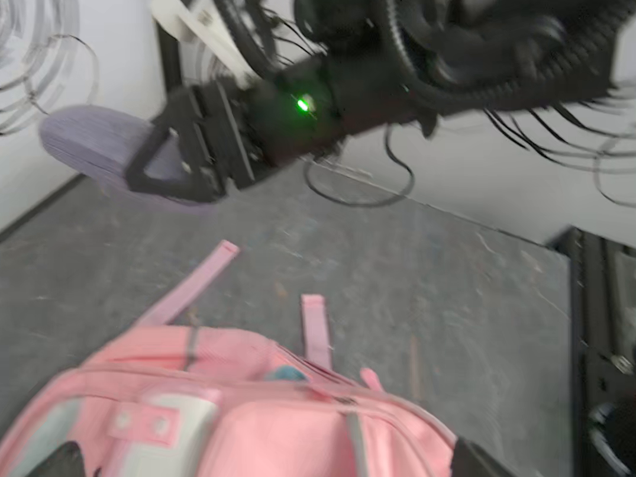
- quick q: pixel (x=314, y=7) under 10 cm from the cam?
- No.
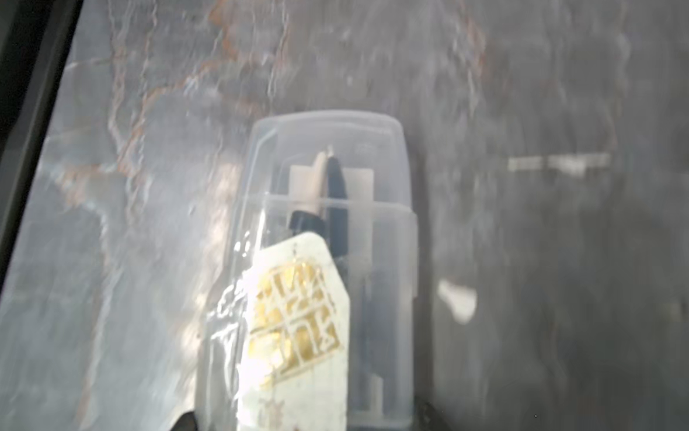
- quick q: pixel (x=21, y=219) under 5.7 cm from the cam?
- No.
